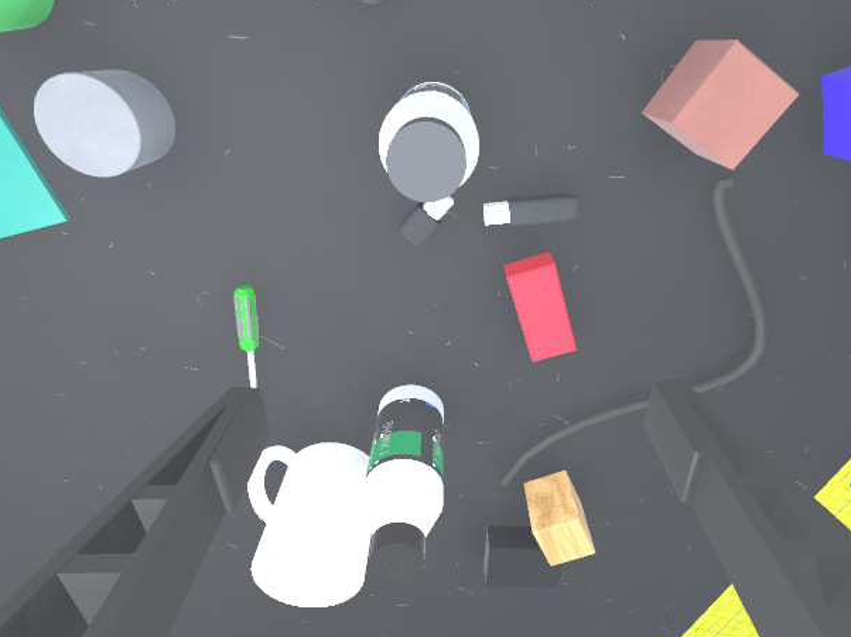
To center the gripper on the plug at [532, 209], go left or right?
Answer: Right
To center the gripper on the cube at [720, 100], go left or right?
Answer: Right
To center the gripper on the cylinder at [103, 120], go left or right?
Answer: Left
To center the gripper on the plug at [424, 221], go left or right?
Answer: Left
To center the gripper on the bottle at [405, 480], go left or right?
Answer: Left
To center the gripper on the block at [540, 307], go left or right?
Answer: Right
